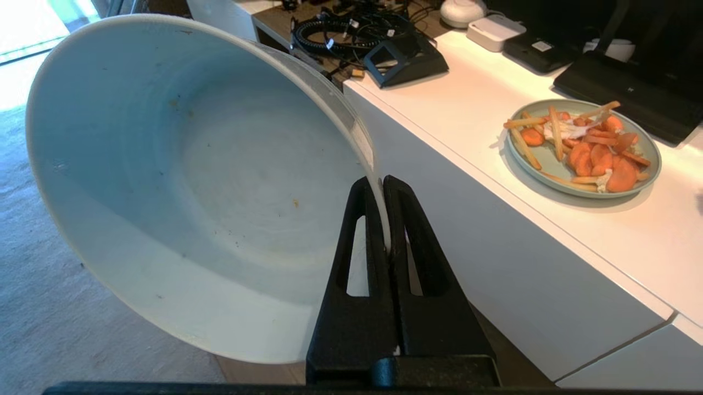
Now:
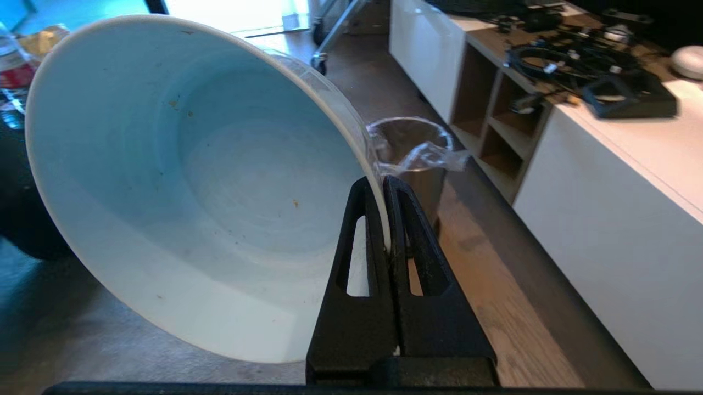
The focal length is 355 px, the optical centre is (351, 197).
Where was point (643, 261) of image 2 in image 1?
[450, 216]
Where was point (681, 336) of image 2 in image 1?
[491, 274]
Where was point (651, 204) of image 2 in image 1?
[437, 164]
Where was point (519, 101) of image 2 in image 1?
hidden
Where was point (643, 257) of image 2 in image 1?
[448, 213]
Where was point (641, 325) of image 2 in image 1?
[467, 271]
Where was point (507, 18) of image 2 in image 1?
out of view
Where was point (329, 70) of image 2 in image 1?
hidden
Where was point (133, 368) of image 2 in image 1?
out of view
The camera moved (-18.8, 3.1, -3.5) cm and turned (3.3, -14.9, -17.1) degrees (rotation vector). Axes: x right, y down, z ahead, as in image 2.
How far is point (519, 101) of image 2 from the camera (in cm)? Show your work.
Same point in image 1: hidden, so can't triangulate
Estimated depth ≈ 69.2 cm
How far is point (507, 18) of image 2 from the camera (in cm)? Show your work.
Same point in image 1: out of view, so can't triangulate
Estimated depth ≈ 97.3 cm
